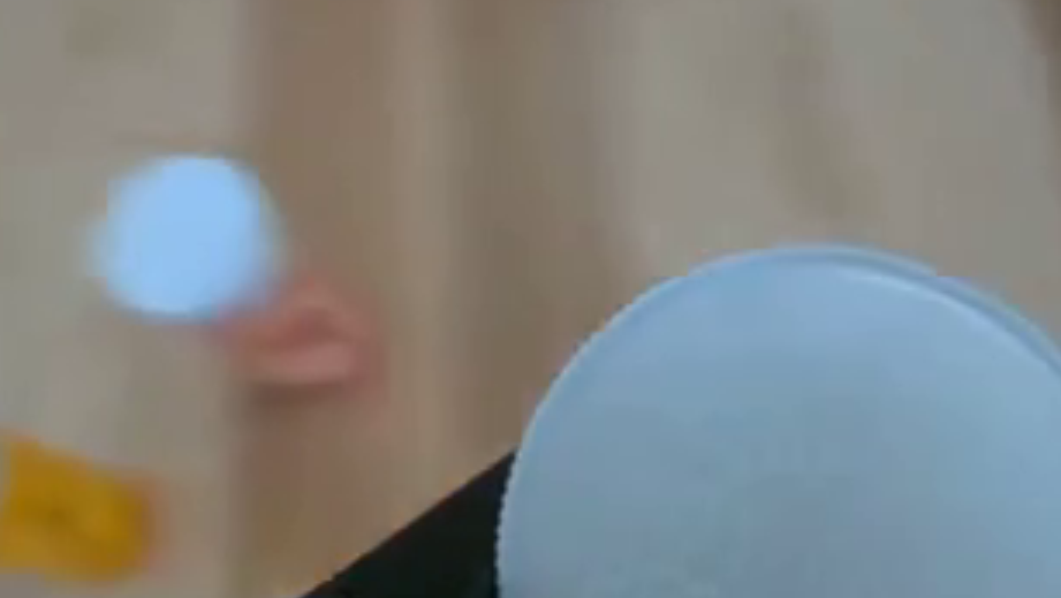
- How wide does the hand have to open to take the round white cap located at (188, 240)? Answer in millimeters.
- It measures about 29mm.
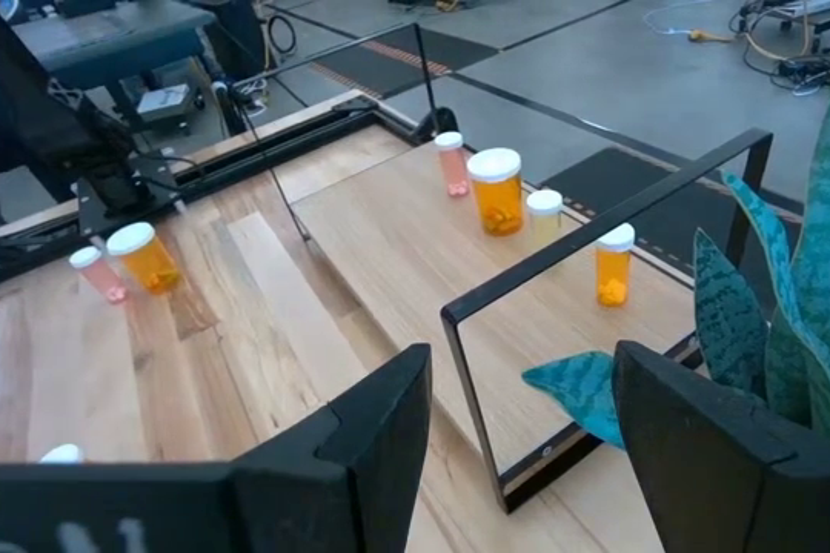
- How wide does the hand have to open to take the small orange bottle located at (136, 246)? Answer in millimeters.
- It measures about 42mm.
